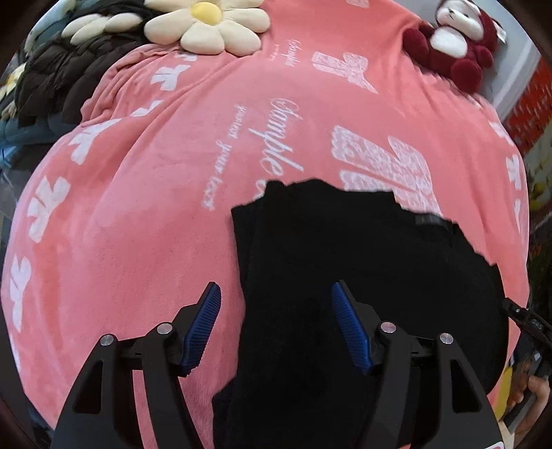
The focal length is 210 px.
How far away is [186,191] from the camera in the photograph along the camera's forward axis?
0.677 ft

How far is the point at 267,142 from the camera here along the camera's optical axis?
255mm

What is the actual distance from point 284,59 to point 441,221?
66.4cm

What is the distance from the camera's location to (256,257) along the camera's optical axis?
0.540 ft

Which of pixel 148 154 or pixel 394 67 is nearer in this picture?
pixel 148 154

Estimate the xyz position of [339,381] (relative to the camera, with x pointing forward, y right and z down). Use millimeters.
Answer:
(125, 46, 110)

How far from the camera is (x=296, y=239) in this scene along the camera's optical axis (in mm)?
176

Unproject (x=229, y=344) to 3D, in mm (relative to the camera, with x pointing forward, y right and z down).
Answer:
(147, -37, 87)

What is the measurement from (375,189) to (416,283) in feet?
0.417

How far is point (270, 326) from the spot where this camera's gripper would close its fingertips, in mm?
32

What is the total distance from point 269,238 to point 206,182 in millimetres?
98

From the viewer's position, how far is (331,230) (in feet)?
0.613

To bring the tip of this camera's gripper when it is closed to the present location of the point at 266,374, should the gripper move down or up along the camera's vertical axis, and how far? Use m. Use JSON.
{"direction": "down", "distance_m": 0.060}

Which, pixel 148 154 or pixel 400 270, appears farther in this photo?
pixel 148 154

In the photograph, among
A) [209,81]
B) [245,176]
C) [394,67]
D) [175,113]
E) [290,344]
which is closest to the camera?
[290,344]

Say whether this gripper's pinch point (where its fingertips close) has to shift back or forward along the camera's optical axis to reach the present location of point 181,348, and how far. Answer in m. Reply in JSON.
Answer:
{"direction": "back", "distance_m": 0.066}

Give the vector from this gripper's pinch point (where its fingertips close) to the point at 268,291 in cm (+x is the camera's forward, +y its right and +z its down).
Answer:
(2.1, -0.6, 0.8)

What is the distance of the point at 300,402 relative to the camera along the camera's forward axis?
0.114 metres

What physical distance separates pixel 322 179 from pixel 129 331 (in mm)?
251

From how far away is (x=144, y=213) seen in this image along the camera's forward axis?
0.633 ft

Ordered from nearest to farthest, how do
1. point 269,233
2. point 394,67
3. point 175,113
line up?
point 269,233 → point 175,113 → point 394,67

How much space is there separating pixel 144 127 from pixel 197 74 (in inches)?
9.76

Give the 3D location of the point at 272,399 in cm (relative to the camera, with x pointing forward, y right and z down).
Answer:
(11.2, -0.3, 11.2)

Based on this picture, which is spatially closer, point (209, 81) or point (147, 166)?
point (147, 166)

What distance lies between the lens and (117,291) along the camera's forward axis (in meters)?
0.154

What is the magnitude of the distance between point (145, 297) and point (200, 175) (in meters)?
0.138

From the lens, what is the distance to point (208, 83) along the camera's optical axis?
35.8cm
